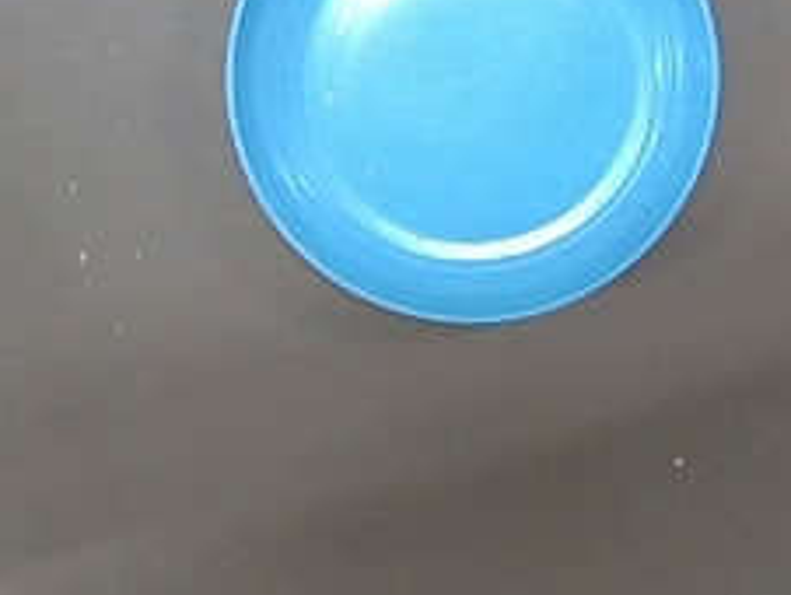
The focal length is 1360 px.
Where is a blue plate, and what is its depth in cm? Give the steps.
Position in the image: (474, 47)
Endpoints: (229, 77), (715, 77)
Size in pixels = 715 - 229 = 486 px
Actual size ≈ 19.7 cm
Distance from the camera = focal length * actual size / size in pixels = 1360 * 19.7 / 486 = 55.1 cm
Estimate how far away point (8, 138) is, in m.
0.568
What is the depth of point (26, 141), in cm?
56.8
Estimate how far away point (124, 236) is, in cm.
57.2
